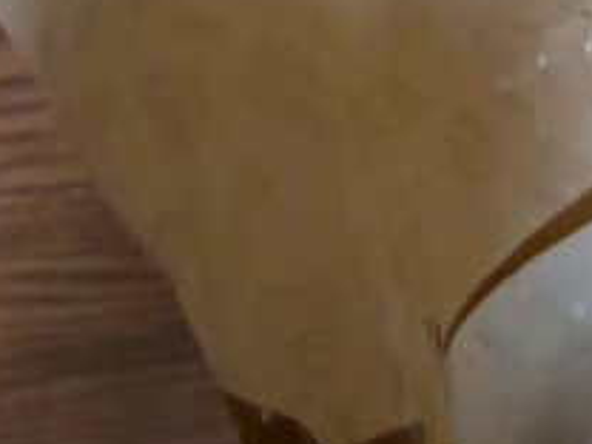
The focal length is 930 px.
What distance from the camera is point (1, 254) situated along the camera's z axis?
0.22 metres

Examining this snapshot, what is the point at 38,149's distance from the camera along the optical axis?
0.21 m

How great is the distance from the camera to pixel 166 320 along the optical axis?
21.7 cm

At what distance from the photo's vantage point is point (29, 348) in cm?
22.4
